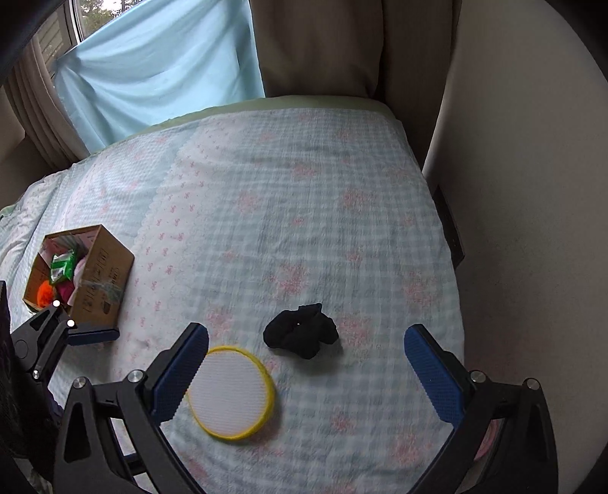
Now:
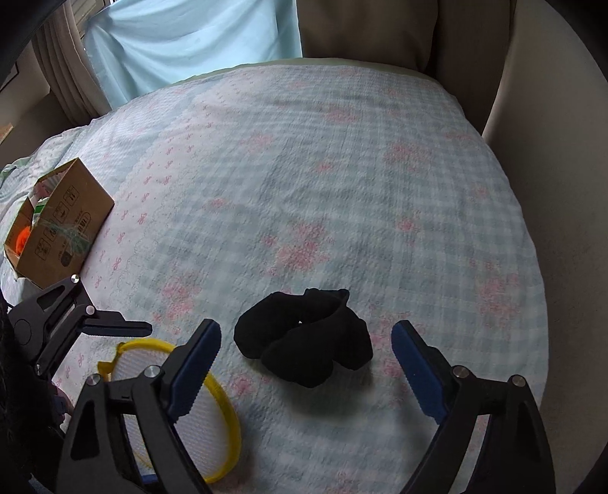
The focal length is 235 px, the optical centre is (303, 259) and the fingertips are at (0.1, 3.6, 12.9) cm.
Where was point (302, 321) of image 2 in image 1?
[299, 323]
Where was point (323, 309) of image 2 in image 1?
[309, 315]
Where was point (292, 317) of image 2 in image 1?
[294, 322]
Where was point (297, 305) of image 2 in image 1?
[296, 315]
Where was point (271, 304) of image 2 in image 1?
[282, 317]
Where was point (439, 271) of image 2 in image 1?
[376, 283]
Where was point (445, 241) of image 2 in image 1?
[380, 263]
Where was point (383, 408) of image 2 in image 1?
[352, 365]
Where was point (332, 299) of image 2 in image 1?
[313, 309]
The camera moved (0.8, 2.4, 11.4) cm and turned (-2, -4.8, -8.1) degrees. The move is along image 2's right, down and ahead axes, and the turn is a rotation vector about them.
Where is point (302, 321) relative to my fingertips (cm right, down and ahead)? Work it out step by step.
In image 1: (299, 323)
Lens distortion: small
With the camera's turn undone = (299, 323) rotated by (2, 4.8, 8.1) degrees = (310, 315)
Parallax in x = 310 - 302 = 8 px, too small to triangulate
Estimated depth ≈ 11.1 cm
Right of the camera = (x - centre x) · depth / focal length = (302 - 303) · 11.1 / 235 = 0.0 cm
Down from the camera = (y - centre y) · depth / focal length = (321 - 259) · 11.1 / 235 = 2.9 cm
From the fingertips = (right, down, depth) - fingertips = (0.0, 2.9, 11.1) - (0.1, 3.6, 12.9) = (-0.1, -0.7, -1.8) cm
Would the fingertips close on that exact spot? maybe
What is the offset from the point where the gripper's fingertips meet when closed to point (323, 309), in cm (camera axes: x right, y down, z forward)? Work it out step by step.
In image 1: (309, 315)
Lens distortion: small
With the camera's turn undone = (309, 315) rotated by (2, 4.8, 8.1) degrees = (321, 308)
Parallax in x = 321 - 323 = -2 px, too small to triangulate
Estimated depth ≈ 11.0 cm
Right of the camera = (x - centre x) · depth / focal length = (323 - 303) · 11.0 / 235 = 0.9 cm
Down from the camera = (y - centre y) · depth / focal length = (309 - 259) · 11.0 / 235 = 2.3 cm
From the fingertips = (right, down, depth) - fingertips = (0.9, 2.3, 11.0) - (0.1, 3.6, 12.9) = (0.8, -1.3, -1.9) cm
Would the fingertips close on that exact spot? maybe
